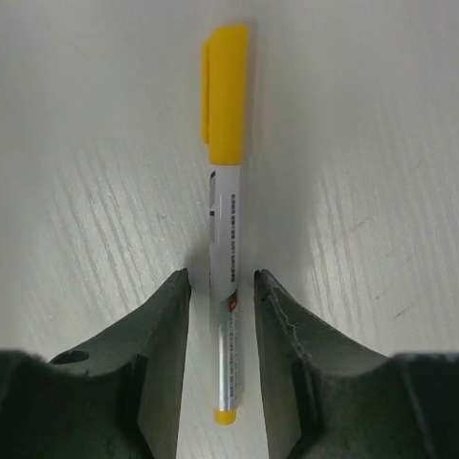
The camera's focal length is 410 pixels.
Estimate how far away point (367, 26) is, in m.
0.129
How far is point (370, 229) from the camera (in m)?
0.144
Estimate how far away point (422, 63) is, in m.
0.130
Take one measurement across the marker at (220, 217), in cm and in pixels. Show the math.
Actual size ≈ 14.1 cm
Endpoints: (214, 418), (226, 26)
Size in pixels = √((226 − 214)² + (418 − 26)²) = 392 px
